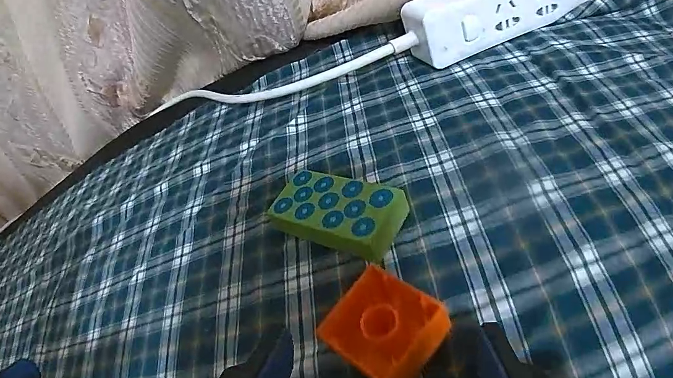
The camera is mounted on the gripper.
(1) Before I do anything, I need to know how wide the green block located at [343, 213] is. I need it in centimetres. Leave out the unit.
Solution: 3.3
(2) Hey, how wide's the orange block located at [384, 327], in centimetres? Leave out the unit.
Solution: 3.5
(3) Would you say the white power strip located at [457, 23] or the green block located at [343, 213] is farther from the camera?
Solution: white power strip
